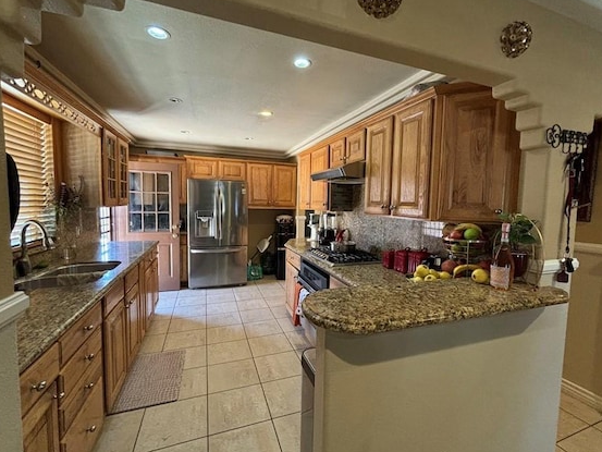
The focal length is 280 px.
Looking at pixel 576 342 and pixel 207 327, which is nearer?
pixel 576 342

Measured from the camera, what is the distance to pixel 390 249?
9.26 feet

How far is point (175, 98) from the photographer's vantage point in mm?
2729

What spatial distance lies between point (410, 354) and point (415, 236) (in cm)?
156

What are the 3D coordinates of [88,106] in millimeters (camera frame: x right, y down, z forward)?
(-1985, -1129, 2813)

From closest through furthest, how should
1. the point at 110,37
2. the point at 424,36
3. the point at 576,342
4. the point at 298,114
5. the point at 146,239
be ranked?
1. the point at 424,36
2. the point at 110,37
3. the point at 576,342
4. the point at 298,114
5. the point at 146,239

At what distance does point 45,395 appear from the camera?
3.90 ft

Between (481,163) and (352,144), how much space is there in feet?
4.49

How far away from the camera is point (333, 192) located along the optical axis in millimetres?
3294

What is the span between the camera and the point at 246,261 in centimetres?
504

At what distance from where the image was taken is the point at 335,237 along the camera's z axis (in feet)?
12.0

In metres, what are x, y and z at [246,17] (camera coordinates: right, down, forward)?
(-0.17, -0.67, 0.92)

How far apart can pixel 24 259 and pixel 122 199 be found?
181 cm

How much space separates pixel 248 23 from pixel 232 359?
8.70 ft

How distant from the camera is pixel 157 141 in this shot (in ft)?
15.6

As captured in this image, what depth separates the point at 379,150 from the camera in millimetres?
2405

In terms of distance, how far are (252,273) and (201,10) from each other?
4807 millimetres

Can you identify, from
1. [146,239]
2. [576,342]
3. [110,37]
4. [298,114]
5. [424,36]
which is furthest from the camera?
[146,239]

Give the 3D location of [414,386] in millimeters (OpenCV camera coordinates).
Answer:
(470, 658, 1148)

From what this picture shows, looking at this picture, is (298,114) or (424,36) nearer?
(424,36)

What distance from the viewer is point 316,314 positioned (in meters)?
0.98

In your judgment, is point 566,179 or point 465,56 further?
point 566,179

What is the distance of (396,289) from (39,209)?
303cm
